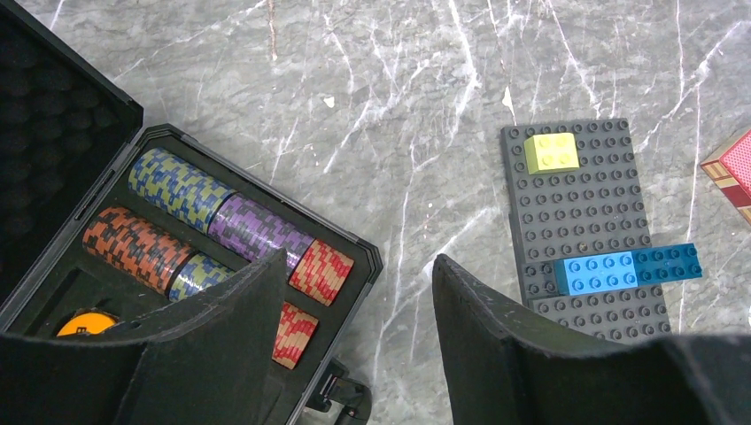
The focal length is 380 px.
The approach depth from the fingertips to the case at 73,137 is about 4.7 inches.
Measured against the claw, the case at 73,137 lies left.
